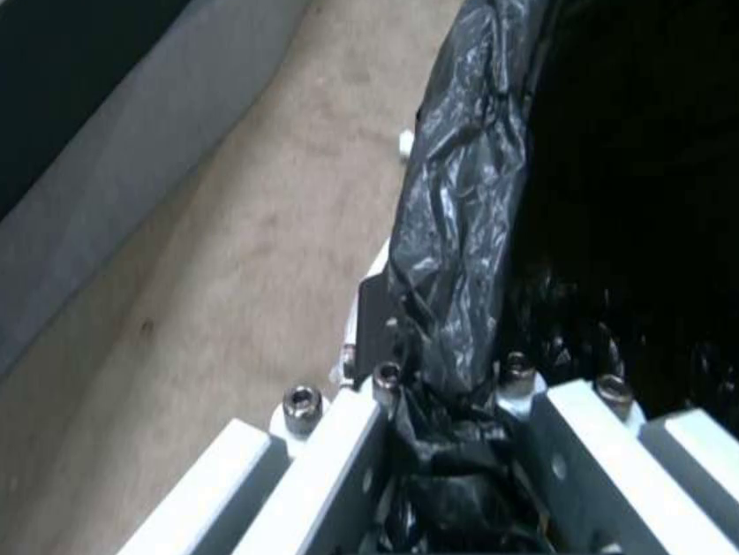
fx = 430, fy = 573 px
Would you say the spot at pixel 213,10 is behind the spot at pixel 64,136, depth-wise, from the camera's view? yes
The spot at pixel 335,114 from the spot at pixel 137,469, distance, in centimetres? The straight-line distance between the spot at pixel 335,114 and the spot at pixel 137,469 is 54.4 centimetres.
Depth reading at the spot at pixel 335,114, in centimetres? Relative to the camera, the spot at pixel 335,114 sits at a depth of 81.3 centimetres.
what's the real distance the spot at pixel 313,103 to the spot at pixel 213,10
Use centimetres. A straight line from the spot at pixel 313,103 to the spot at pixel 213,10 would be 22.1 centimetres long.
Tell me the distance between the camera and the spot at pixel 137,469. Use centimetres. The distance between the lens and the spot at pixel 137,469 is 51.0 centimetres.
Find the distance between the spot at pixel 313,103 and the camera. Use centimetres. Relative to the camera, the spot at pixel 313,103 sits at a depth of 83.6 centimetres.
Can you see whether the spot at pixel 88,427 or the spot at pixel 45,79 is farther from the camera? Of the spot at pixel 88,427 and the spot at pixel 45,79, the camera is farther from the spot at pixel 88,427.
